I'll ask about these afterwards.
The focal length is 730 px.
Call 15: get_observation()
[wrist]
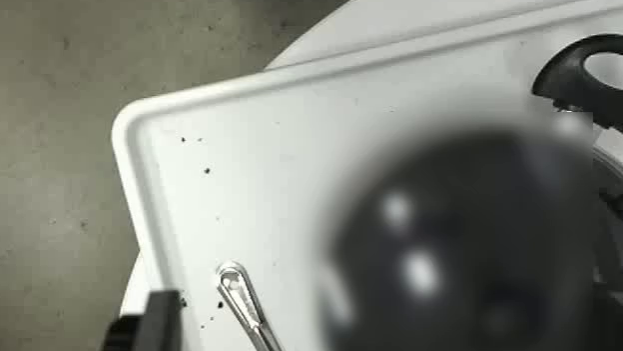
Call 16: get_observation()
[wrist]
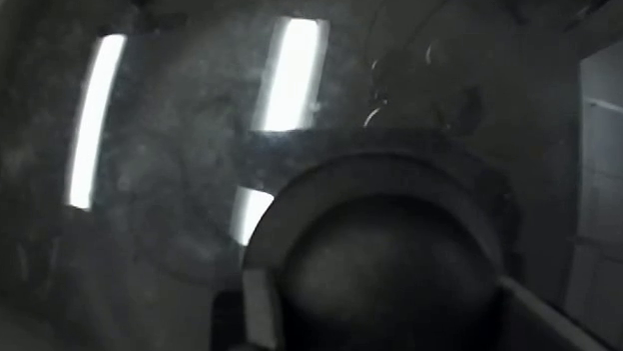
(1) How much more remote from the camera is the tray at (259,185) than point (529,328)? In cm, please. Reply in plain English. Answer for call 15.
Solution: By about 14.5 cm.
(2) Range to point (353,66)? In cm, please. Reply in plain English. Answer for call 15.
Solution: It's roughly 61.4 cm from the lens.
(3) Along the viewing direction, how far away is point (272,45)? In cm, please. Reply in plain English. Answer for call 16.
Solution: It's about 22.7 cm away.
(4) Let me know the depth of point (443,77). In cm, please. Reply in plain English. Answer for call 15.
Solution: 63.1 cm or so.
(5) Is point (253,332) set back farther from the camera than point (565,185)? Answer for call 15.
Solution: Yes
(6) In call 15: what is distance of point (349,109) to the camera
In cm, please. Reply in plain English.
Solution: 63.4 cm.
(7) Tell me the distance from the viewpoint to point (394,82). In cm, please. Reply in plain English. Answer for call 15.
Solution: 63.1 cm, roughly.
